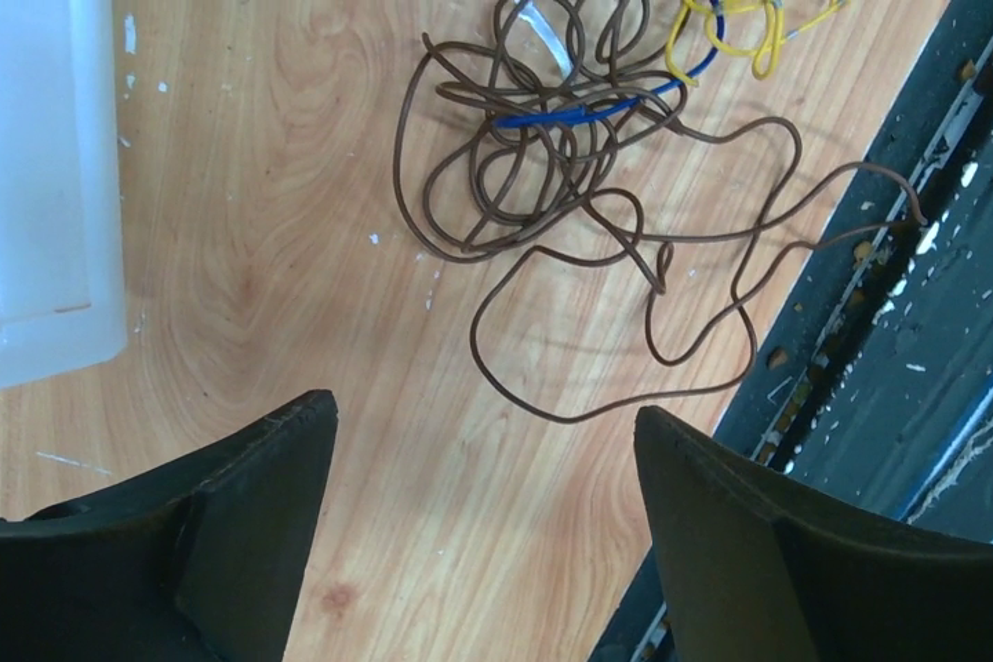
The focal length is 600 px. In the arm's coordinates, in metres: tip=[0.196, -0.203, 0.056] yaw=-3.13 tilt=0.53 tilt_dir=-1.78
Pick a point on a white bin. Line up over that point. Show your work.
White bin: pixel (6, 233)
Where the gripper would land: (466, 341)
Offset right in the picture ≈ -0.100 m
Offset up in the picture ≈ 0.045 m
Picture right, in the arm's axes = (cos(yaw), sin(yaw)) = (cos(-3.13), sin(-3.13)) = (-1.000, -0.012)
Picture up, in the arm's axes = (-sin(yaw), cos(yaw)) = (0.012, -1.000)
Move = offset right × picture right + offset up × picture up = -0.100 × (-1.000, -0.012) + 0.045 × (0.012, -1.000) = (0.101, -0.044) m
Goal = tip + move = (0.196, -0.203) + (0.101, -0.044) = (0.297, -0.247) m
Length of the move = √(0.101² + (-0.044)²) = 0.110 m
Lined up before the move (within 0.02 m)? 0.110 ≥ 0.02, so no
